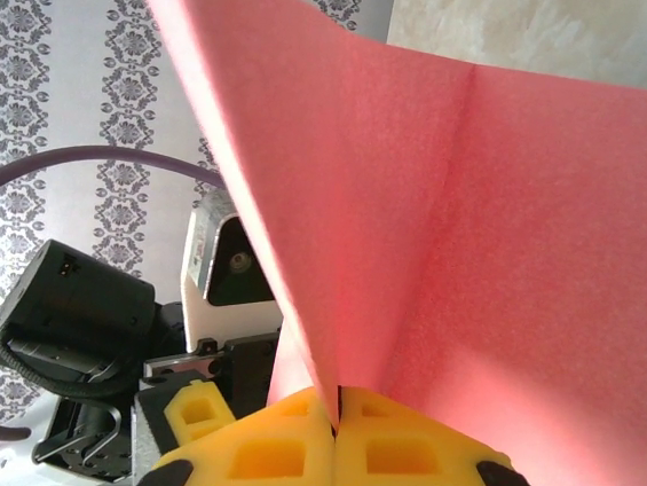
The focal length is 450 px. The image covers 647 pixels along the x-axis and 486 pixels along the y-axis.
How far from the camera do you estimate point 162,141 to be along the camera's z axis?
2.137ft

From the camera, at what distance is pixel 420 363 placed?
0.622 ft

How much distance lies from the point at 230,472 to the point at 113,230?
67.6 centimetres

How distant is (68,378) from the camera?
0.802 ft

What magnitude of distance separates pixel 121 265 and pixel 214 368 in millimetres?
555

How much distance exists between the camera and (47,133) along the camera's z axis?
2.018ft

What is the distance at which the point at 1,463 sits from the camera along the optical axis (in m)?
0.30

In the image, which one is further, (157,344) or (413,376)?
(157,344)

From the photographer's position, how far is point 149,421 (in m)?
0.14

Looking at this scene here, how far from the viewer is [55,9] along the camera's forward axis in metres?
0.58

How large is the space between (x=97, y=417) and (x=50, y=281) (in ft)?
0.34

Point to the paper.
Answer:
(483, 213)

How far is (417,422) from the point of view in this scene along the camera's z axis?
7.4 cm

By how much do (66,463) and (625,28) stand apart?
420 millimetres

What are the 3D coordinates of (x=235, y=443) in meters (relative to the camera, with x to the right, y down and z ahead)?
(-0.013, 0.031, 0.069)

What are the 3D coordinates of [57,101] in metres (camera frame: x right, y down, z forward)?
(-0.357, -0.190, 0.608)

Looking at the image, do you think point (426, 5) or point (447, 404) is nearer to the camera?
point (447, 404)

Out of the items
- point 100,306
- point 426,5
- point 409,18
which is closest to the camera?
point 100,306

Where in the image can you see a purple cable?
(71,156)
